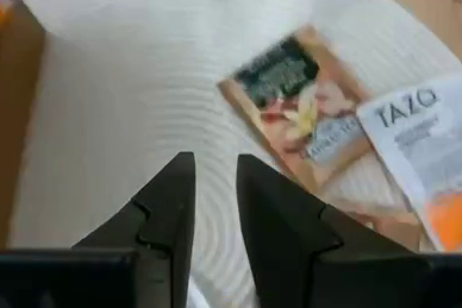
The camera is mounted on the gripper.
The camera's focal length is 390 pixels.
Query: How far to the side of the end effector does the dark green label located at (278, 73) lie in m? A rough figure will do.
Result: right by 0.04 m
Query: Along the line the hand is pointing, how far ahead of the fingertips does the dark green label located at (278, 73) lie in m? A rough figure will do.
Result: ~0.11 m
